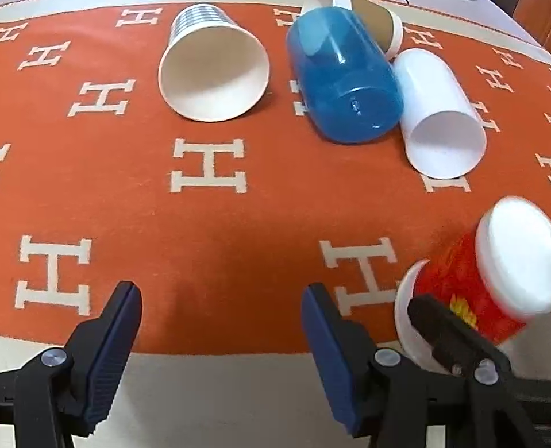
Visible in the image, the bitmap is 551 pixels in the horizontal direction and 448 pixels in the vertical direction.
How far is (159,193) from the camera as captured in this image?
205 mm

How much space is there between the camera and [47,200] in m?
0.19

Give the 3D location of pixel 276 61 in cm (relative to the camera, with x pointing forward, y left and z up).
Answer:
(29.7, -0.4, 14.7)

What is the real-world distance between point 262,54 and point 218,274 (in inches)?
5.58

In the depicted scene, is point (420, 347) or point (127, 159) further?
point (127, 159)

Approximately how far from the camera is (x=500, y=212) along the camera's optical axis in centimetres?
13.5

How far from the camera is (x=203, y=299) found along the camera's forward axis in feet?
0.58

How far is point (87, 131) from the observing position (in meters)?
0.22

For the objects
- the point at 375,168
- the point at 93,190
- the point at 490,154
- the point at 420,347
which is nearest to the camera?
the point at 420,347

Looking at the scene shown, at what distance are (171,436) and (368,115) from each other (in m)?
0.22

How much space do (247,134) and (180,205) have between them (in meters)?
0.07

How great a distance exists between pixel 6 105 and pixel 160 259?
207 mm

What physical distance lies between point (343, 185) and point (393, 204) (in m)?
0.04

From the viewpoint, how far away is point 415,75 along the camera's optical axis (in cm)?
22.8

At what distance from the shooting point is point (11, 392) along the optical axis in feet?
0.20

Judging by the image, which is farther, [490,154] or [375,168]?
[490,154]

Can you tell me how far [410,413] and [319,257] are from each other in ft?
0.44

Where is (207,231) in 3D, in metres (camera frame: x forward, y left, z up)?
(0.196, 0.038, -0.004)

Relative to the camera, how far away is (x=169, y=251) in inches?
7.32

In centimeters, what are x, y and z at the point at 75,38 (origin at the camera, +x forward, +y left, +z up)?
(28.6, 20.3, 19.1)

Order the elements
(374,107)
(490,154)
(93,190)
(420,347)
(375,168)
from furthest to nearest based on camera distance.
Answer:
1. (490,154)
2. (375,168)
3. (374,107)
4. (93,190)
5. (420,347)

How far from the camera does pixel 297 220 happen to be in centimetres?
21.0

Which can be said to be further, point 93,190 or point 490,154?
point 490,154
